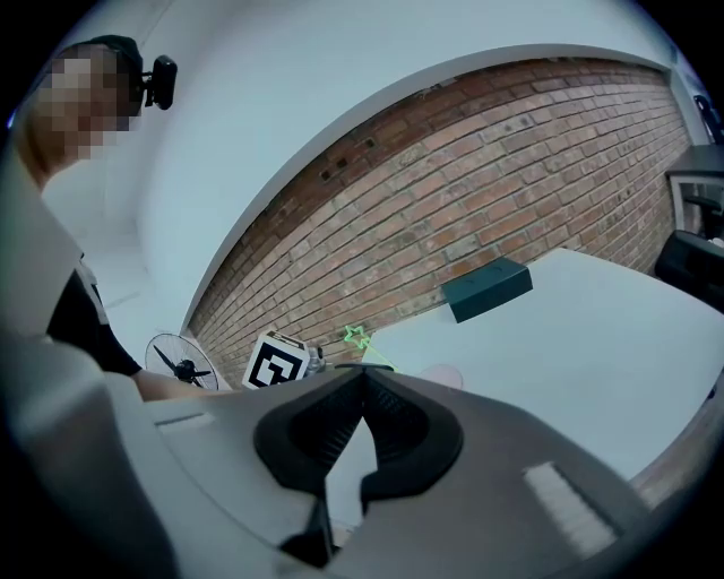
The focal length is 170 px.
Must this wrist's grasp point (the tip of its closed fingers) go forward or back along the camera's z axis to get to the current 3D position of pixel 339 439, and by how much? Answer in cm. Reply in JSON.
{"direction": "back", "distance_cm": 2.7}

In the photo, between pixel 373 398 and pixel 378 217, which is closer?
pixel 373 398

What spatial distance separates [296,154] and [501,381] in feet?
2.493

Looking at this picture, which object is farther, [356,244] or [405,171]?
[356,244]

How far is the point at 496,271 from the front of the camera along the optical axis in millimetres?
437

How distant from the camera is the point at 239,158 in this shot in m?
0.467

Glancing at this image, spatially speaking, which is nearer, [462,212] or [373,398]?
[373,398]

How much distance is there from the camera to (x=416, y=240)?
1.815 ft

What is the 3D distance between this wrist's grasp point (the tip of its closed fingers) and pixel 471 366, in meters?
0.326

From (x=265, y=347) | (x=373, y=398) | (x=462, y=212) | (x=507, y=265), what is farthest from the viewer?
(x=462, y=212)

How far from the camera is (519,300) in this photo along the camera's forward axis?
1.204 ft

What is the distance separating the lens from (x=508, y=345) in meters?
0.288

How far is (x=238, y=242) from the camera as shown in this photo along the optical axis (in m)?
0.771

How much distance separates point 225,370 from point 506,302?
2311 mm

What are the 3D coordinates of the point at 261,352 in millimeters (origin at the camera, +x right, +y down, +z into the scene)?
(-115, 73, 165)

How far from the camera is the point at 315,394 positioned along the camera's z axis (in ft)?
0.228

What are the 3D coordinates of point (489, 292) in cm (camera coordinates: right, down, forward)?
(33.0, 1.7, 40.1)

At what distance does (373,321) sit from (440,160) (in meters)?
0.640

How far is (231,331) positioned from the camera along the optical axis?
1078 millimetres

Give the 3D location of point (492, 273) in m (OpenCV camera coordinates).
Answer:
(0.379, -0.039, 0.444)

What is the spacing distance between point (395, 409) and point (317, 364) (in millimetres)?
152

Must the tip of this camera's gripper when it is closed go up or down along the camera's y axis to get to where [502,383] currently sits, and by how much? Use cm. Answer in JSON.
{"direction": "down", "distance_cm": 11.9}

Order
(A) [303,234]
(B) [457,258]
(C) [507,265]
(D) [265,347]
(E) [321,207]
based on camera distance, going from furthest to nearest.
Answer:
(A) [303,234] → (E) [321,207] → (B) [457,258] → (C) [507,265] → (D) [265,347]

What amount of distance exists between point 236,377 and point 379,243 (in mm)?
1891

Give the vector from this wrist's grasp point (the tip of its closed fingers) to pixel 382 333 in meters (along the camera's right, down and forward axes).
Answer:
(0.074, 0.134, 0.558)

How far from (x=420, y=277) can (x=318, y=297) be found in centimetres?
43.6

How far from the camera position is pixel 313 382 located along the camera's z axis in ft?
0.267
